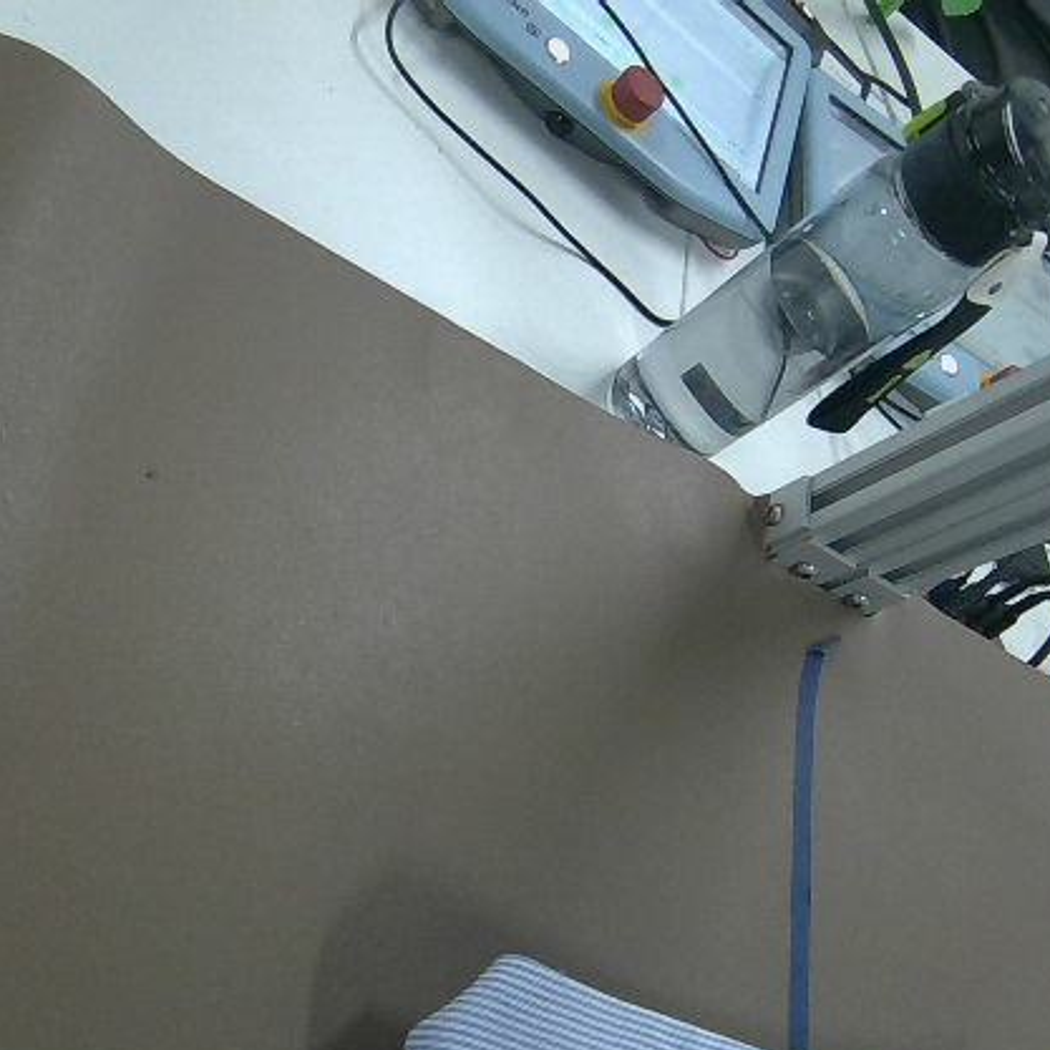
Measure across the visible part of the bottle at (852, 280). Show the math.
Real span ≈ 6.6 cm
Edges: (810, 217), (891, 339)
Apparent span = √((891 - 810)² + (339 - 217)²) = 146 px
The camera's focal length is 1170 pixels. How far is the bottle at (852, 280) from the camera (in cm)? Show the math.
Depth = focal length × real span / apparent span = 1170 × 6.6 / 146 = 52.9 cm
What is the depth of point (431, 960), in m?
0.345
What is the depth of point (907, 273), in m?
0.498
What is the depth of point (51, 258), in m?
0.354
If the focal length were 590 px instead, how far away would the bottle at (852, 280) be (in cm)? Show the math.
Depth = focal length × real span / apparent span = 590 × 6.6 / 146 = 26.7 cm
